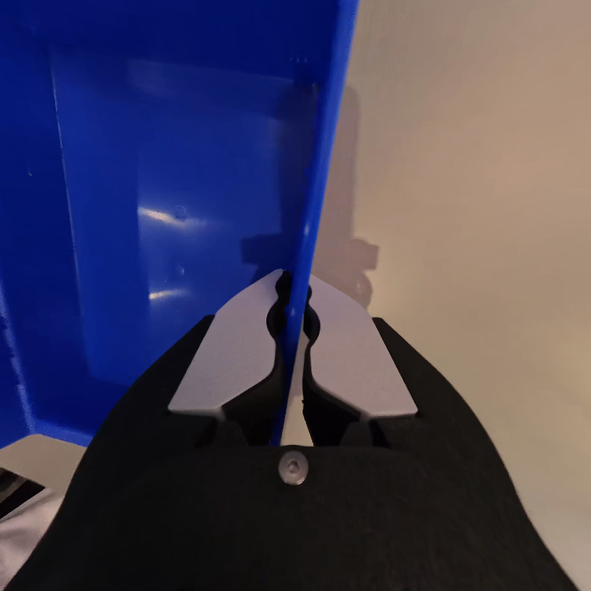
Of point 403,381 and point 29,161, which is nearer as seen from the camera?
point 403,381

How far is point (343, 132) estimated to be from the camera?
0.154 m

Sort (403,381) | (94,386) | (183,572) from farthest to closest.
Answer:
1. (94,386)
2. (403,381)
3. (183,572)

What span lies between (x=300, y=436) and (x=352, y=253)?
17.3 centimetres

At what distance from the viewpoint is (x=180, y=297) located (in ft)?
0.663

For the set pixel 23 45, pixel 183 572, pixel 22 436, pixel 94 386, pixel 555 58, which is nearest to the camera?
pixel 183 572

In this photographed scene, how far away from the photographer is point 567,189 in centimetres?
14.5

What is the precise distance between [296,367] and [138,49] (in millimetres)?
237

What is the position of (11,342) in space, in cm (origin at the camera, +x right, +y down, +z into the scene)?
(-20.2, 3.3, 17.6)

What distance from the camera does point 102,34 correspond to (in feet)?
0.470

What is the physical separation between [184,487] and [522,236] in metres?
0.210

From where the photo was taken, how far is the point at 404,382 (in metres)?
0.071

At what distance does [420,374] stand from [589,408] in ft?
0.709

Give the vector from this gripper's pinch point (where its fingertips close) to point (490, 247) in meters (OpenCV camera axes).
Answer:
(0.127, -0.021, 0.018)

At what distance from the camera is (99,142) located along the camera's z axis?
0.577 ft

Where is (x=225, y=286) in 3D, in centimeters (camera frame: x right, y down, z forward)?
(-5.4, -0.7, 19.4)

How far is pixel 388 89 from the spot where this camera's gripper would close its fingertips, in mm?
123

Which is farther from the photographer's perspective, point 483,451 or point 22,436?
point 22,436

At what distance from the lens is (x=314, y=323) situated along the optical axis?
9.6 cm

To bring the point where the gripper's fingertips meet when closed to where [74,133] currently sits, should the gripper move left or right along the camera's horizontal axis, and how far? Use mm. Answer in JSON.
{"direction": "left", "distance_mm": 157}

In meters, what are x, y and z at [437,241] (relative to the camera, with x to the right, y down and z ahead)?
(0.094, -0.036, 0.164)

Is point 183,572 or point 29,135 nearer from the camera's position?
point 183,572

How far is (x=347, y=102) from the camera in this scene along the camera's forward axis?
0.149m

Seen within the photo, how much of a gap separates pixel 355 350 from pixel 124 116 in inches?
8.40

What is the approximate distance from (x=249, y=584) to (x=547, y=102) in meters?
0.229

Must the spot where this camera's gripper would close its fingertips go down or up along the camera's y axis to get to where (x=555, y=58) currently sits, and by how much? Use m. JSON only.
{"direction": "up", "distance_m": 0.114}

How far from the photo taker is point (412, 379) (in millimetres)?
72
